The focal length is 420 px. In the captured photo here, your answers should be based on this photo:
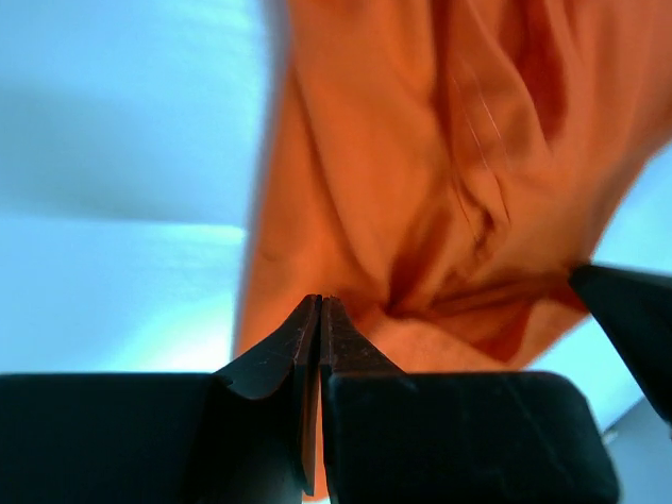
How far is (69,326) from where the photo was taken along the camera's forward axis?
0.489 feet

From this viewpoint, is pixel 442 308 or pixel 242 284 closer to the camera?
pixel 242 284

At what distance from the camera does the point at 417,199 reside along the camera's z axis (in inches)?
6.55

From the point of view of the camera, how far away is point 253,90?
12.3 centimetres

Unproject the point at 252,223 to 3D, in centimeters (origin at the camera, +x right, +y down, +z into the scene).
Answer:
(-3.0, -1.0, 15.1)

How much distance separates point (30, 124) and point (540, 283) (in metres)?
0.225

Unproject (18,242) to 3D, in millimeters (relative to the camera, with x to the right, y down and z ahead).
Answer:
(-95, -3, 124)

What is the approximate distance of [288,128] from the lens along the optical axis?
13.5cm

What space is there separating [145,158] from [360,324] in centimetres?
10.9

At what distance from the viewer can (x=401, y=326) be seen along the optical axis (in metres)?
0.185

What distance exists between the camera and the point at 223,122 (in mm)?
125

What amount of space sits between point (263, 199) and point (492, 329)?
136 millimetres

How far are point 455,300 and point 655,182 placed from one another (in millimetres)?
150

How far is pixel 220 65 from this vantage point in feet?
0.378

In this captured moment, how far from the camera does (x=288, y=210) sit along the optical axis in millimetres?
150

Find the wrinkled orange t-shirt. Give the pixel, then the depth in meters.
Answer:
[420, 156], 0.156 meters

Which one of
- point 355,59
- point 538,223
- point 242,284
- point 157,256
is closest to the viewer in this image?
point 355,59

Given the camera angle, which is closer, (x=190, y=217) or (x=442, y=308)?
(x=190, y=217)
